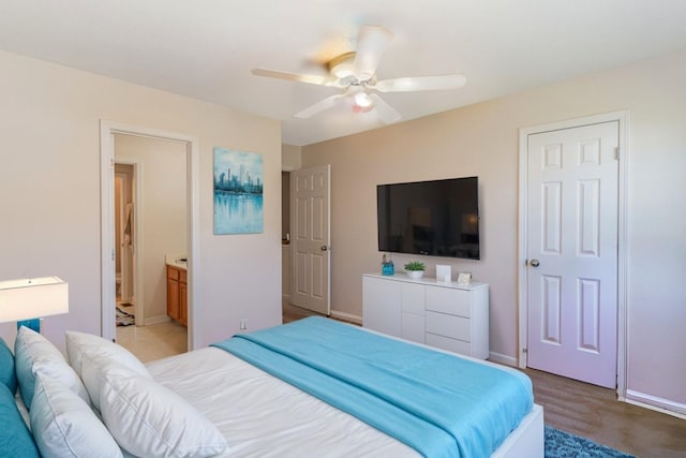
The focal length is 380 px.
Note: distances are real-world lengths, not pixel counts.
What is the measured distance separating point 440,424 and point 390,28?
2.01 m

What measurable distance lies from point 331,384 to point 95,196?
2.40 meters

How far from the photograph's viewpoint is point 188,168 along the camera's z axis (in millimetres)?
3488

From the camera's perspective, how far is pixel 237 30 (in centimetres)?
220

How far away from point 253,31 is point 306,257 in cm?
359

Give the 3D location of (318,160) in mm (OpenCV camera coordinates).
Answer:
(-337, -958, 5250)

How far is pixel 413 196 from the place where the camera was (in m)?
3.96

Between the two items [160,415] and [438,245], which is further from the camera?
[438,245]

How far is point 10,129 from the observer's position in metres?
2.52

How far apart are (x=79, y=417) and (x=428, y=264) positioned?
3410mm

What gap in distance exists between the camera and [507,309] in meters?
3.41

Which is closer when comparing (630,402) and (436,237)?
(630,402)

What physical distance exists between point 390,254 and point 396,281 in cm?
61

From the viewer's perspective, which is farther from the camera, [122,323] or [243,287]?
[122,323]

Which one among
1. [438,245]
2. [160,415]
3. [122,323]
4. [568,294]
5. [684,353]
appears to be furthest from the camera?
[122,323]

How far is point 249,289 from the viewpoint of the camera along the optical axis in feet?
12.7

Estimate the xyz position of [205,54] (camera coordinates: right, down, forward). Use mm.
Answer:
(-923, -1171, 2520)

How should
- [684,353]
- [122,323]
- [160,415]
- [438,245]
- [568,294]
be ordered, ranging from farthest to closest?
[122,323] > [438,245] > [568,294] > [684,353] > [160,415]

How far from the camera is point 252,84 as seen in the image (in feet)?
10.1

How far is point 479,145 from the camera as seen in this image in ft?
11.7

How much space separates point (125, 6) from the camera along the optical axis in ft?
6.46

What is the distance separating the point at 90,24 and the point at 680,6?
10.5 ft

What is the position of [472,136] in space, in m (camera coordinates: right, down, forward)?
(1.24, -0.88, 3.61)
